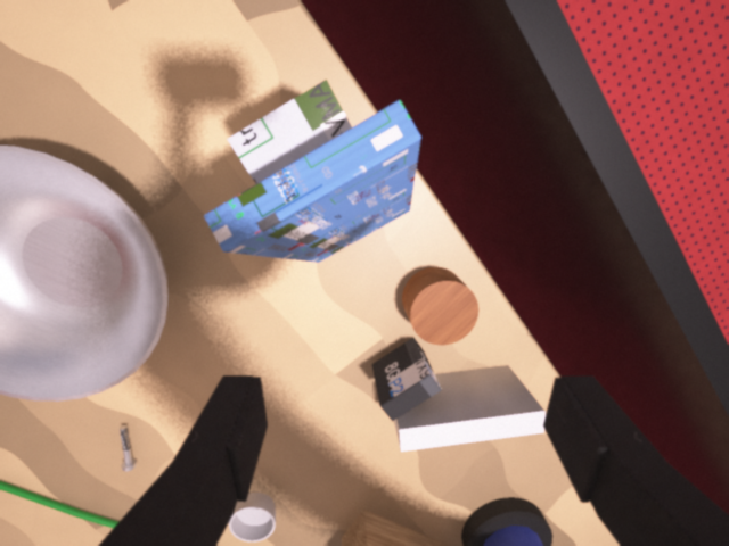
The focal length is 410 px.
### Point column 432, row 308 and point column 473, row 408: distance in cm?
8.6 centimeters

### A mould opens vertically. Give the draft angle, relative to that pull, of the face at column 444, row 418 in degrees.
1 deg

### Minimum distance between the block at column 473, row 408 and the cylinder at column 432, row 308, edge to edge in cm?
4.8 centimeters

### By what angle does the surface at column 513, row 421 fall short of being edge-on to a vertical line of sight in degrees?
89 deg

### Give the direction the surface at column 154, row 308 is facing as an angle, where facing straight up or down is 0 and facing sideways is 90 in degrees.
56 deg

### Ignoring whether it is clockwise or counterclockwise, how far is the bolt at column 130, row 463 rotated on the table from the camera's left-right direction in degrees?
87 deg

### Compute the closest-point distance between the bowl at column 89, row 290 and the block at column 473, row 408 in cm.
18.1 centimeters

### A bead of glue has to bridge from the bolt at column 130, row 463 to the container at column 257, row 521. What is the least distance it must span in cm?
9.7 centimeters

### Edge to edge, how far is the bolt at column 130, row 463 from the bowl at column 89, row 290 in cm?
7.3 centimeters

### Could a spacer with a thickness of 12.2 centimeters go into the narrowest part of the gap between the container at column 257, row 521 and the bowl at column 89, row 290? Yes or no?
Yes

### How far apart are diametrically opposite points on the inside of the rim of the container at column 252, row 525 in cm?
3.8 centimeters

